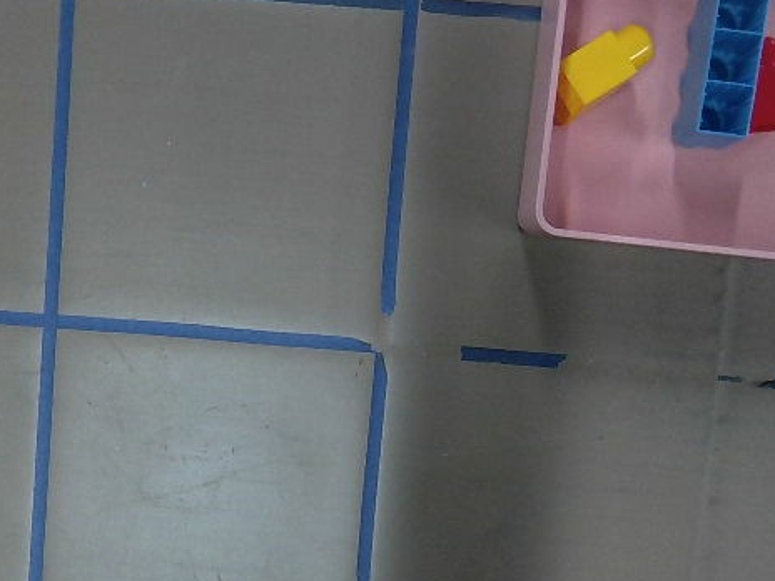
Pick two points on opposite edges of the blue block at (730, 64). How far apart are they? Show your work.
True size ≈ 4.0 cm
Edge pixels: (691, 58), (758, 69)
Size in pixels = √((758 - 691)² + (69 - 58)²) = 68 px
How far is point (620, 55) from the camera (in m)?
0.471
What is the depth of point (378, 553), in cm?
56.1
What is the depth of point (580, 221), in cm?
53.9
